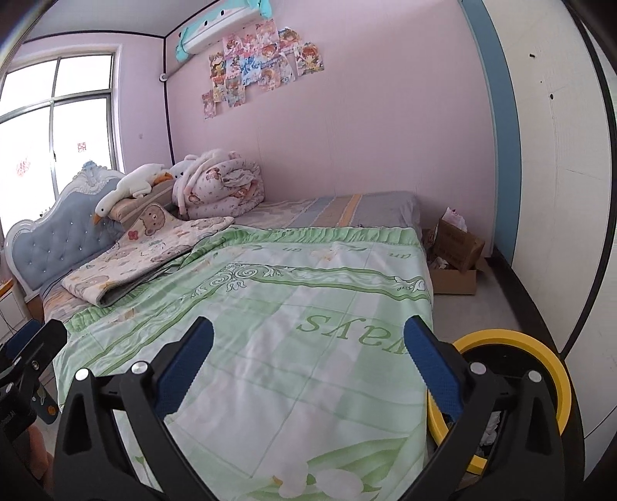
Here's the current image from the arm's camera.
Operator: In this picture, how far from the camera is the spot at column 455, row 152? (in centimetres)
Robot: 126.7 cm
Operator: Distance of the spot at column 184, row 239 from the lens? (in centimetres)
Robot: 105.1 cm
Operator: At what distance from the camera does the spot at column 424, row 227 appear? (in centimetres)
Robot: 156.0 cm
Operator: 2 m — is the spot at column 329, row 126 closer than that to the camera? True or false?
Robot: true
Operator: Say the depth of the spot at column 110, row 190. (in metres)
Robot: 1.413 m
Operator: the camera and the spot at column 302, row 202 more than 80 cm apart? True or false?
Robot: true
